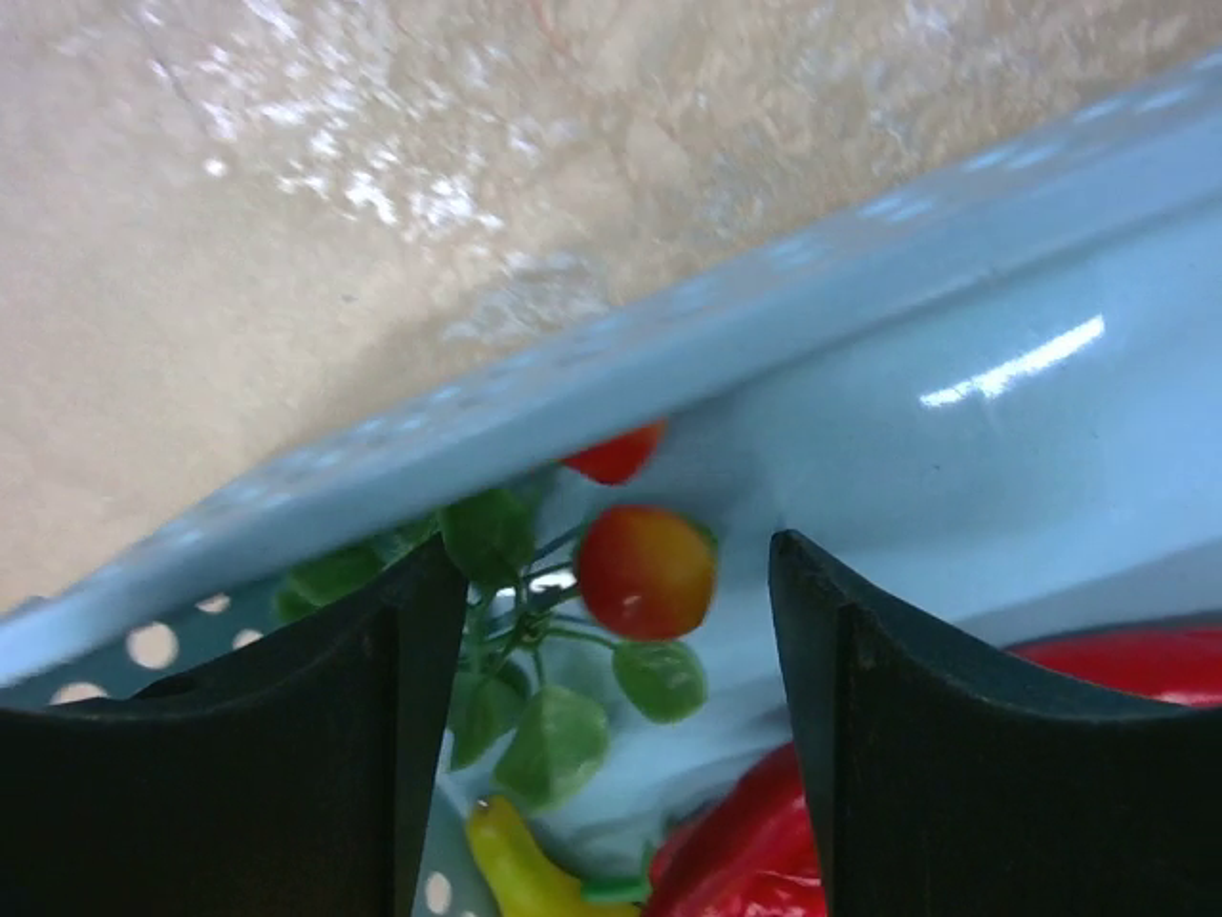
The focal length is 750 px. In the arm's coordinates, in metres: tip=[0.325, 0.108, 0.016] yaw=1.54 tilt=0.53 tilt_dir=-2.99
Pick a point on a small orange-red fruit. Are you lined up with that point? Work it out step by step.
Small orange-red fruit: at (646, 570)
Spot straight below the gripper: (617, 548)
Error right in the picture: about 0.007 m
Error up in the picture: about 0.003 m
Picture right, in the arm's axes = (cos(yaw), sin(yaw)) = (cos(1.54), sin(1.54)) = (0.031, 1.000)
Picture up, in the arm's axes = (-sin(yaw), cos(yaw)) = (-1.000, 0.031)
Move = error right * picture right + error up * picture up = 0.007 * (0.031, 1.000) + 0.003 * (-1.000, 0.031) = (-0.003, 0.007) m
Goal = tip + move = (0.325, 0.108) + (-0.003, 0.007) = (0.322, 0.115) m
Length of the move = sqrt((-0.003)^2 + 0.007^2) = 0.008 m
Lined up (within 0.02 m)? 0.008 < 0.02, so yes
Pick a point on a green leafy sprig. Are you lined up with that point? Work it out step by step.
Green leafy sprig: at (545, 717)
Spot straight below the gripper: (617, 548)
Error right in the picture: about -0.015 m
Error up in the picture: about -0.037 m
Picture right, in the arm's axes = (cos(yaw), sin(yaw)) = (cos(1.54), sin(1.54)) = (0.031, 1.000)
Picture up, in the arm's axes = (-sin(yaw), cos(yaw)) = (-1.000, 0.031)
Move = error right * picture right + error up * picture up = -0.015 * (0.031, 1.000) + (-0.037) * (-1.000, 0.031) = (0.037, -0.016) m
Goal = tip + move = (0.325, 0.108) + (0.037, -0.016) = (0.362, 0.092) m
Length of the move = sqrt(0.037^2 + (-0.016)^2) = 0.040 m
Lined up (within 0.02 m)? 0.040 >= 0.02, so no
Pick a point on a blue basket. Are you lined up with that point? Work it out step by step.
Blue basket: at (764, 325)
Spot straight below the gripper: (617, 548)
Error right in the picture: about 0.020 m
Error up in the picture: about 0.060 m
Picture right, in the arm's axes = (cos(yaw), sin(yaw)) = (cos(1.54), sin(1.54)) = (0.031, 1.000)
Picture up, in the arm's axes = (-sin(yaw), cos(yaw)) = (-1.000, 0.031)
Move = error right * picture right + error up * picture up = 0.020 * (0.031, 1.000) + 0.060 * (-1.000, 0.031) = (-0.059, 0.022) m
Goal = tip + move = (0.325, 0.108) + (-0.059, 0.022) = (0.266, 0.130) m
Length of the move = sqrt((-0.059)^2 + 0.022^2) = 0.063 m
Lined up (within 0.02 m)? 0.063 >= 0.02, so no
